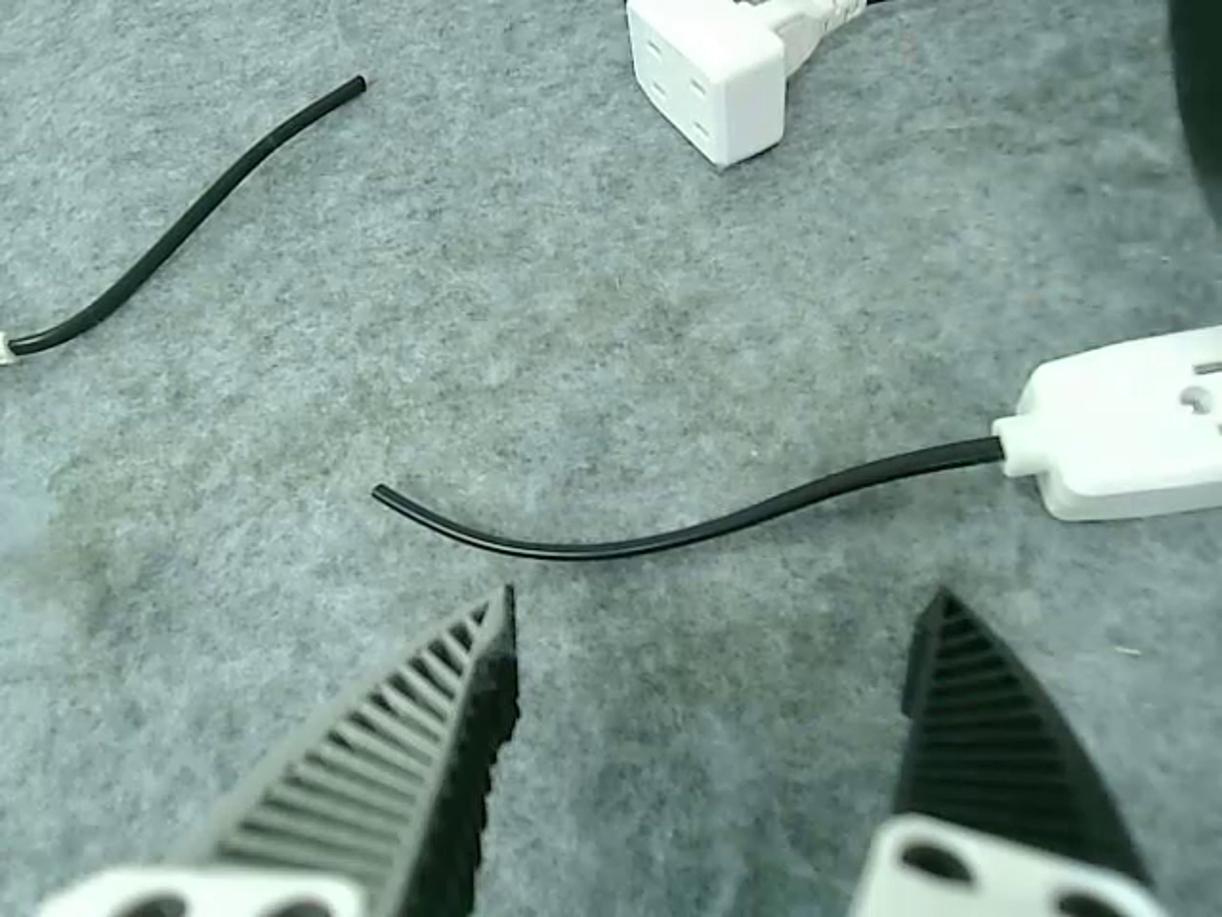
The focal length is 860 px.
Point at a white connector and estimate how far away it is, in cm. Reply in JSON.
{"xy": [1117, 425], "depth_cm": 15.5}
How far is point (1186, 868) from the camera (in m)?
0.14
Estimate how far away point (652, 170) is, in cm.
22.5
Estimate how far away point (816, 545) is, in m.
0.17
